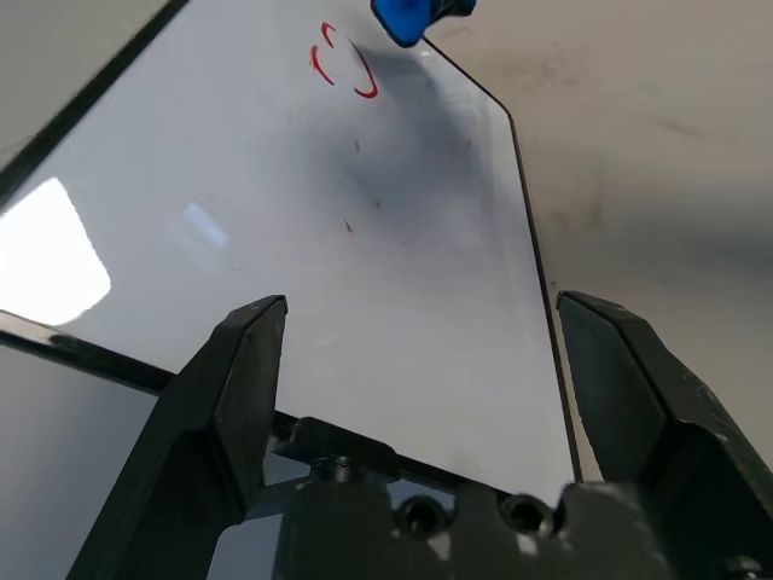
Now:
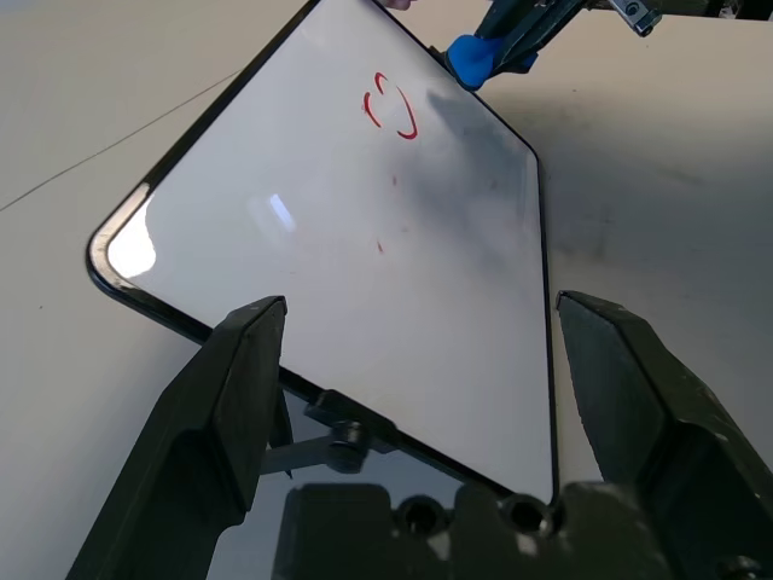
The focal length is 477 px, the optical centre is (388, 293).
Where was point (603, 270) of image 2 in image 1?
[600, 238]
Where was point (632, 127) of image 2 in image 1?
[617, 84]
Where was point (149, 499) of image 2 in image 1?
on the gripper
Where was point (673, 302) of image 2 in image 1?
[677, 267]
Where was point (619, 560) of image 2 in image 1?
on the gripper
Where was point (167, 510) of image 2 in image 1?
on the gripper
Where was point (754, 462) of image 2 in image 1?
on the gripper
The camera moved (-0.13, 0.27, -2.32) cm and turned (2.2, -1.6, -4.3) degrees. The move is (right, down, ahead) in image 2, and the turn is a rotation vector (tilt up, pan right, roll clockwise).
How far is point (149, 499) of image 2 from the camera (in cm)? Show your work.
Same point in image 1: it moves with the camera, so can't triangulate
Depth ≈ 6.4 cm
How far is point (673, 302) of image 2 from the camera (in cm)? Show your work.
Same point in image 1: (677, 267)
Lens distortion: small
Corrected for the turn = (677, 267) rotated by (-2.2, 1.6, 4.3) degrees = (696, 308)
Shift in x = 696 − 673 = 23 px
Pixels from centre = 696 − 388 = 308 px
Depth = (focal length × move right − pixels from centre × move ahead) / shift = (477 × (-0.13) − 308 × (-2.32)) / 23 = (-62.01 − (-714.56)) / 23 = 652.55 / 23 = 28.4 cm
